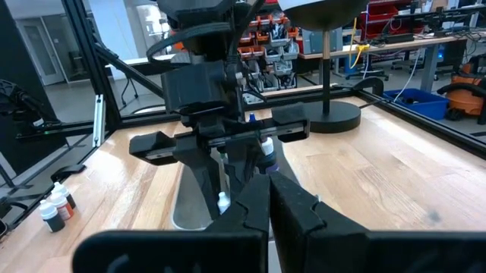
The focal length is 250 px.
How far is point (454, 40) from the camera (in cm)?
228.6
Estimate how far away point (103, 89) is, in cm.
67.1
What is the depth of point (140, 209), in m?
0.371
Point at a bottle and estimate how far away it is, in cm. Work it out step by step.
Position in the image: (49, 214)
Endpoints: (41, 200), (59, 230)
Apparent size = √((59 - 41)² + (230 - 200)²) = 35 px
Real size ≈ 4.9 cm
Depth = focal length · real size / apparent size = 250 · 4.9 / 35 = 35.0 cm
